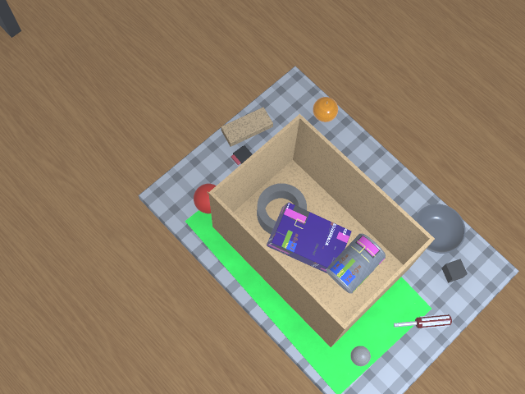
Q: From this vantage point, how far off is the plug @ column 241, row 155?
A: 4.00m
B: 1.69m
C: 6.17m
D: 2.60m
A: B: 1.69m
Q: From this vantage point, how far off is the box @ column 247, row 126?
A: 1.70m
B: 0.88m
C: 0.45m
A: A: 1.70m
Q: From this vantage point, how far off is the ball @ column 360, row 355?
A: 0.98m
B: 2.28m
C: 1.49m
D: 0.64m
A: C: 1.49m
Q: From this vantage point, how far off is the spot at pixel column 217, row 392?
A: 2.13m
B: 4.40m
A: A: 2.13m
